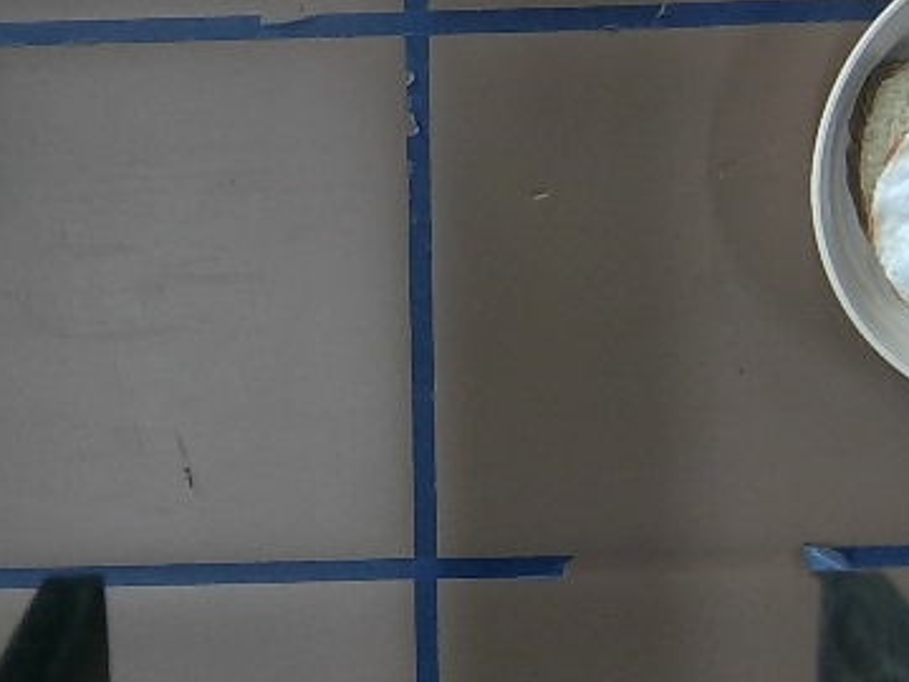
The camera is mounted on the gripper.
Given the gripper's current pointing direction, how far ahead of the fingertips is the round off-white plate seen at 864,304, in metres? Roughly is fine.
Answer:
Projected onto the approach axis, the distance from the fingertips to the round off-white plate seen at 864,304 comes to 0.31 metres.
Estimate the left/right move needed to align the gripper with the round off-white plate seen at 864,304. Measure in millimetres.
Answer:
The left/right gap between the gripper fingers and the round off-white plate seen at 864,304 measures 188 millimetres right.
